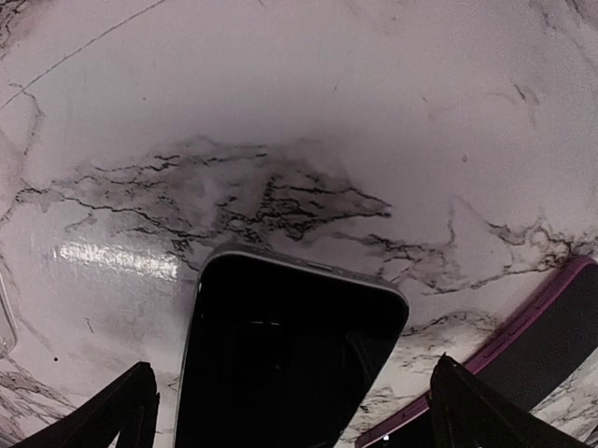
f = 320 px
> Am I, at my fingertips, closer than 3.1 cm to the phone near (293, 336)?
yes
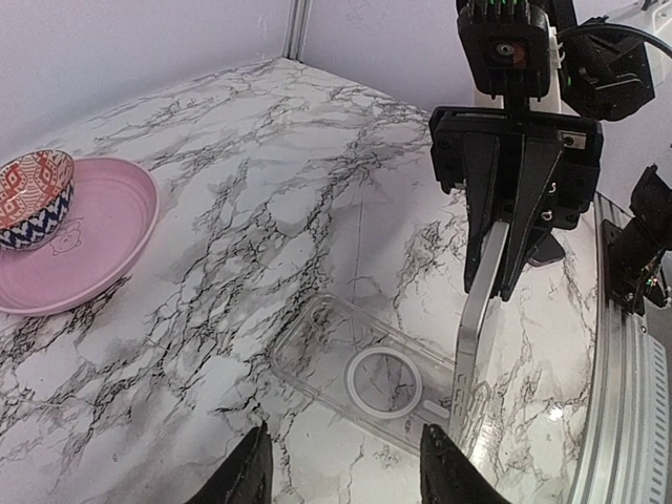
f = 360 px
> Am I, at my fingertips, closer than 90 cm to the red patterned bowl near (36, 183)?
yes
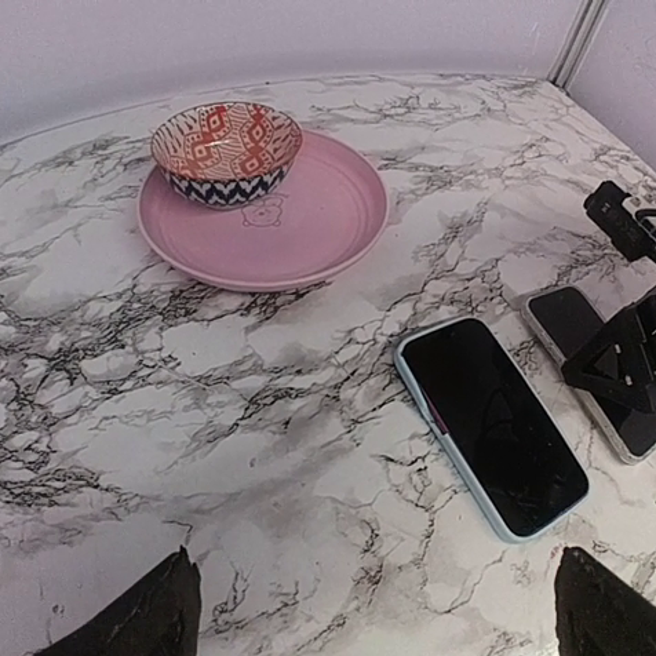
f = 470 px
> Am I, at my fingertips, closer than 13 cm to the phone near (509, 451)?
no
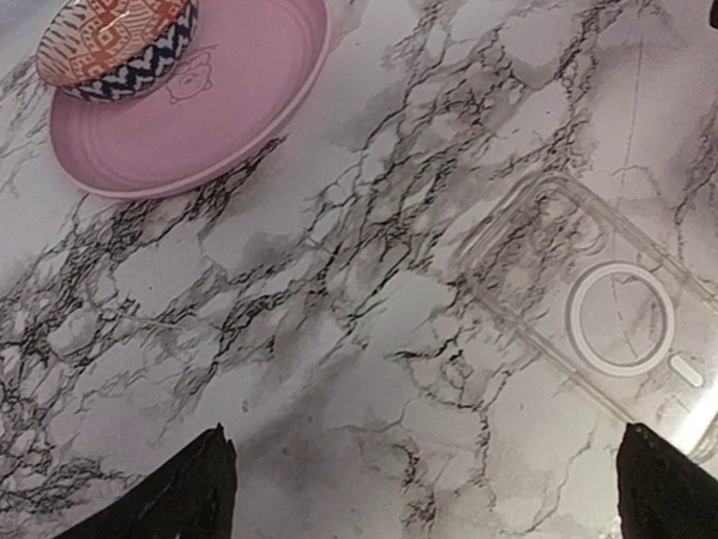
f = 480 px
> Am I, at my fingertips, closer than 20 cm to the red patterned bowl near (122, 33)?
no
